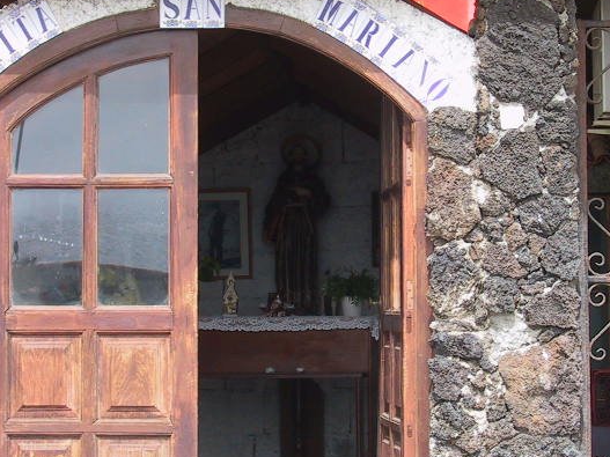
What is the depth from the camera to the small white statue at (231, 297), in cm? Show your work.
Edge pixels: (230, 273), (230, 316)
Actual span across the view ~ 34.1 cm
Apparent span = 316 - 273 = 43 px
Focal length ~ 1370 px
Depth = focal length * actual span / apparent span = 1370 * 34.1 / 43 = 1086.4 cm
